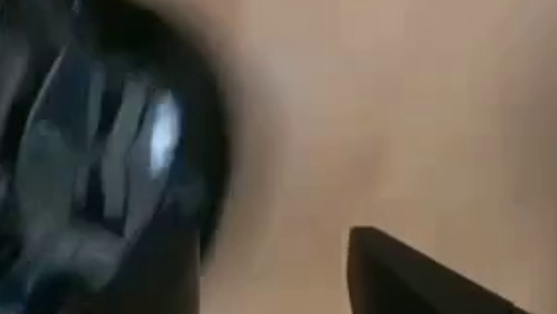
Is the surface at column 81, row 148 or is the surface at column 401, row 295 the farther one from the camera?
surface at column 81, row 148
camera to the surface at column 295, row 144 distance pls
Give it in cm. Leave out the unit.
16.8
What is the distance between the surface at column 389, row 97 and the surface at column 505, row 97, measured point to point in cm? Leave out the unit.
2.8
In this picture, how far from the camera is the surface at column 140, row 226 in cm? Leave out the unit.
16.2
